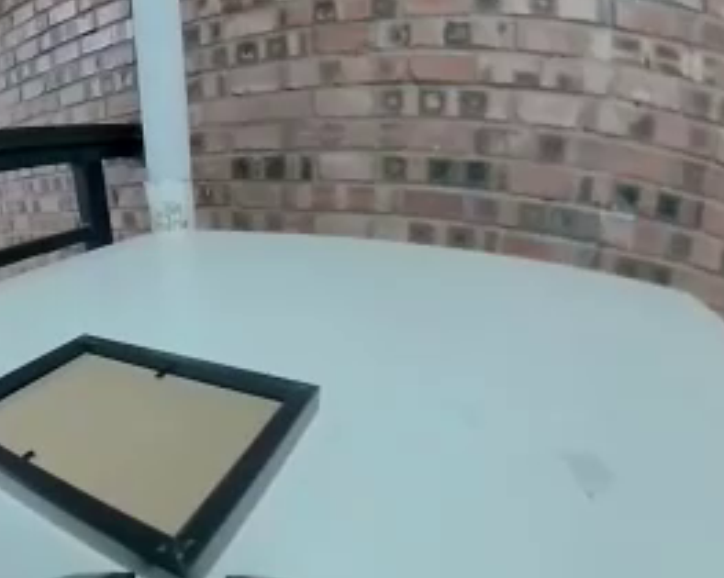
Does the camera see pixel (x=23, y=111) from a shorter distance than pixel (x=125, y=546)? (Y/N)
N
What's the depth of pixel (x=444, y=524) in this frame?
Looks like 5.6 in.
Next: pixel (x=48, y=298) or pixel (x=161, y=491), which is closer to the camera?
Pixel (x=161, y=491), it seems.
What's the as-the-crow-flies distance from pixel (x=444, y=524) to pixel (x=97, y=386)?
It comes to 6.6 in.
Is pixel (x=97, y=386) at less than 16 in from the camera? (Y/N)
Y
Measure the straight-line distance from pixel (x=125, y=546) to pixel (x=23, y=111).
The distance is about 53.8 in.
